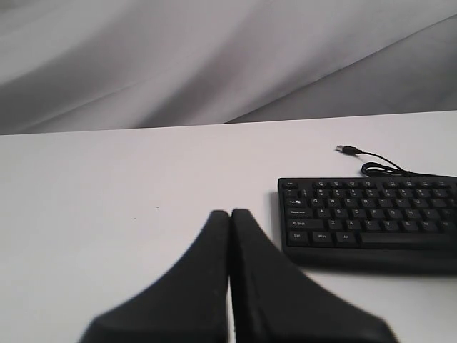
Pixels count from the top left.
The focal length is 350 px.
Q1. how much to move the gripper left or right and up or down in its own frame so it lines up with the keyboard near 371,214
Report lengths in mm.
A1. right by 152 and down by 119

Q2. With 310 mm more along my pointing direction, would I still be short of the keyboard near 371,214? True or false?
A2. false

